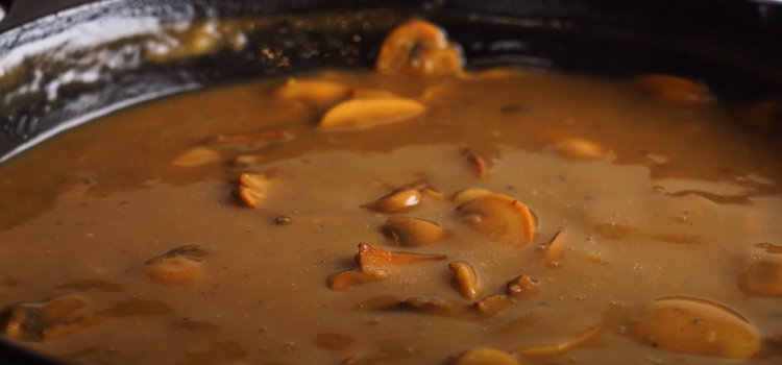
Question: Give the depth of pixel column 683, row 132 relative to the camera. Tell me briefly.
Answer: 0.50 m.

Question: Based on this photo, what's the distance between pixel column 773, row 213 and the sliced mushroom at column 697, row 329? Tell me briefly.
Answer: Roughly 0.08 m in a straight line.

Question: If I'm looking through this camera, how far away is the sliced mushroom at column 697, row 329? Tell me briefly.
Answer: Somewhere near 0.38 m.

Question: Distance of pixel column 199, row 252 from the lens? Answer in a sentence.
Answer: It's roughly 0.42 m from the lens.

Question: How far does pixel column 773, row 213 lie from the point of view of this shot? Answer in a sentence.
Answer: It's roughly 0.44 m from the lens.

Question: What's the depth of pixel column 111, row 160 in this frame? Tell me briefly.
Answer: Approximately 0.48 m.

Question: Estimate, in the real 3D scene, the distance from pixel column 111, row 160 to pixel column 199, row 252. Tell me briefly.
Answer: Roughly 0.08 m.

